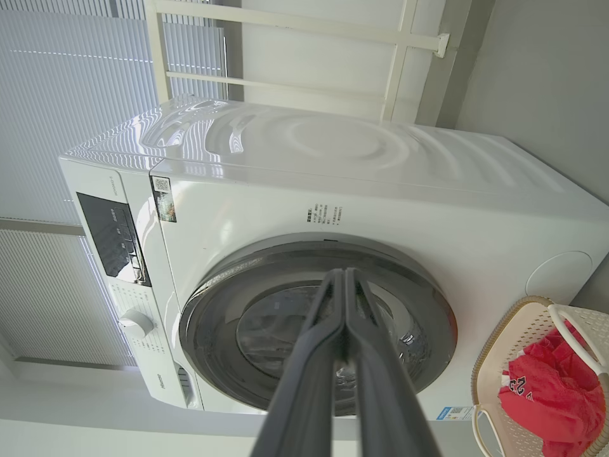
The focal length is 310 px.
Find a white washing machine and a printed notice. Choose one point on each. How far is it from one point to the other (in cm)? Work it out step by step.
White washing machine: pixel (240, 195), depth ≈ 41.9 cm
Printed notice: pixel (325, 213), depth ≈ 43.0 cm
Difference across the image ≈ 11.6 cm
Depth difference = 43.0 - 41.9 = 1.1 cm
Straight-line distance = √(difference across the image² + depth difference²) = √(11.6² + 1.1²) = 11.7 cm
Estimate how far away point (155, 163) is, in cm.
43.1
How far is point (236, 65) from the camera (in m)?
1.105
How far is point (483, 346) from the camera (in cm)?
55.2
